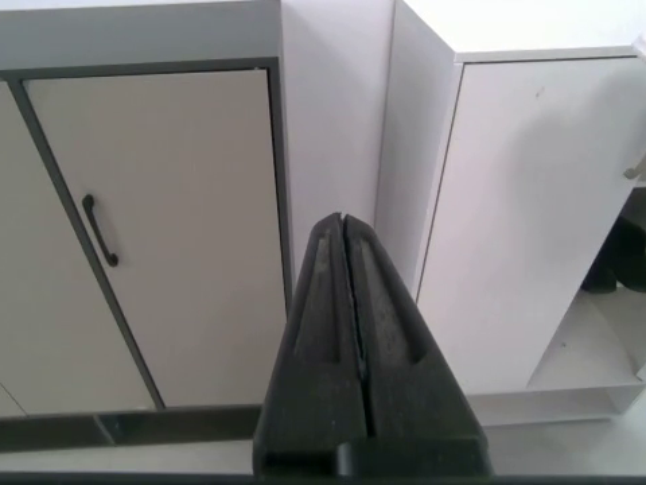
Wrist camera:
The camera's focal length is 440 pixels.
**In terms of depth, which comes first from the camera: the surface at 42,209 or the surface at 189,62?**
the surface at 189,62

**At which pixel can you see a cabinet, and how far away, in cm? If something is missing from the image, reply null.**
524,229, 59 centimeters

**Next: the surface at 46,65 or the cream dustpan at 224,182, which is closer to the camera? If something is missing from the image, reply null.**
null

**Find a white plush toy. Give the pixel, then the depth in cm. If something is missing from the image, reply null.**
null

